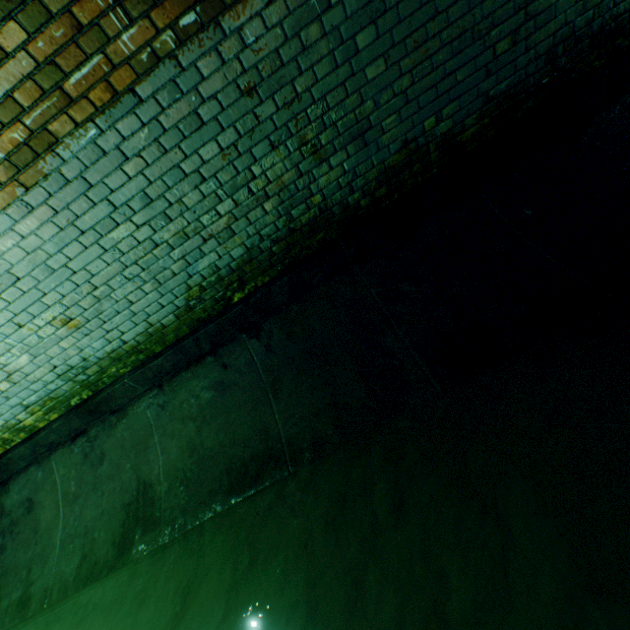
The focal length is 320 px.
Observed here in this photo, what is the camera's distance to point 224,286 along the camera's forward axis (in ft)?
9.53

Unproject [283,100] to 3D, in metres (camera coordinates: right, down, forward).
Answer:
(-0.21, -1.44, 2.12)

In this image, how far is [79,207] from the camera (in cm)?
217

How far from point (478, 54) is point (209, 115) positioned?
6.50ft

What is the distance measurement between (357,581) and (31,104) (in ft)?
11.0

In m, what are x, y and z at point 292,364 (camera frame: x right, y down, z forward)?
(-0.20, 0.45, 2.86)

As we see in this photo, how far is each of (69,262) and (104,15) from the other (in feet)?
5.17

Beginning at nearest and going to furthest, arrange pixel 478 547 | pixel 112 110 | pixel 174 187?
pixel 478 547 → pixel 112 110 → pixel 174 187

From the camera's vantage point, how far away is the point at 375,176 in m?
2.65

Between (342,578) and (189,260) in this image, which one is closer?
(342,578)

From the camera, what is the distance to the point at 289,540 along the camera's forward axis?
2219 mm

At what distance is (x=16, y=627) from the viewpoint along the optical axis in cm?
277

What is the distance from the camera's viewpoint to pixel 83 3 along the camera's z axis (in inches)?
62.6

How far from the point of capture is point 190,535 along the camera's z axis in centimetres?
259

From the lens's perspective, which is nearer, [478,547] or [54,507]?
[478,547]

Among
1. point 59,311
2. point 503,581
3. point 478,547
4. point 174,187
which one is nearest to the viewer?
point 503,581

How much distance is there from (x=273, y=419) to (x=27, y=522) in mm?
2962

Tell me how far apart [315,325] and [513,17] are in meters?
2.67

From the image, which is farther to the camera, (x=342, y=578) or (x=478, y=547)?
(x=342, y=578)

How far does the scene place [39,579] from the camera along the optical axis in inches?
113

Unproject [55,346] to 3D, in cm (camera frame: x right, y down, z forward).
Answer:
(-230, 28, 279)

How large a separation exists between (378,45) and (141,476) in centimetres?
400

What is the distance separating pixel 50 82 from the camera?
1.74 metres
